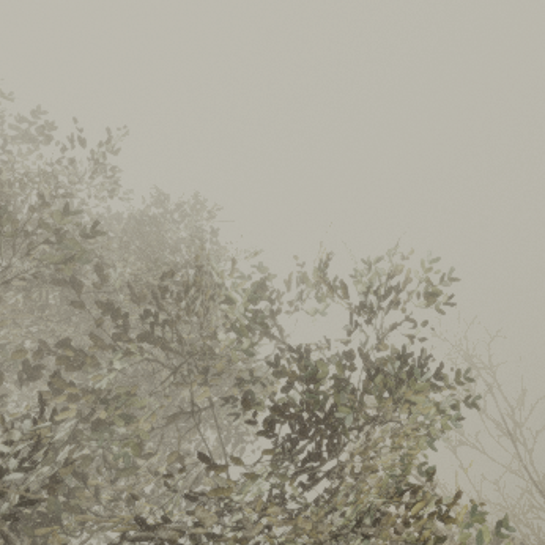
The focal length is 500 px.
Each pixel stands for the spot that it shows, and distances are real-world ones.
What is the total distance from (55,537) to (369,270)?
13.8ft

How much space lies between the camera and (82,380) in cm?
934

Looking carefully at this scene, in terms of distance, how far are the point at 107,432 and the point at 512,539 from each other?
9902 millimetres

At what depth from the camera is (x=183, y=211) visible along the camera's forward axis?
475 inches

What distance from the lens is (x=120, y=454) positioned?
5.15m

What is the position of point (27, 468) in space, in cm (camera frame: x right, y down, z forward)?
(-188, 157, 433)

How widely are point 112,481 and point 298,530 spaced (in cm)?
269

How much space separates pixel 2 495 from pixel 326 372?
2795 mm

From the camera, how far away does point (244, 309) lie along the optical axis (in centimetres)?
485

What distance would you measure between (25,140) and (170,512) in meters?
6.80

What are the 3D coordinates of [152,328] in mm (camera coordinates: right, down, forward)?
(-1238, 620, 5712)

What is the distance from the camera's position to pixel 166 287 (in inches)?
225

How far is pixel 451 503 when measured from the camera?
4.49 m

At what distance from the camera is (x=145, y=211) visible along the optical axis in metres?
10.7

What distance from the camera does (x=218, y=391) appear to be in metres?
10.9

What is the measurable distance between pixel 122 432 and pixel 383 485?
452 centimetres

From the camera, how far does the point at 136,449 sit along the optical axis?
16.8 ft

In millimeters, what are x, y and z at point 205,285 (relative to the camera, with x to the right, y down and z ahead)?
(-866, 208, 7284)
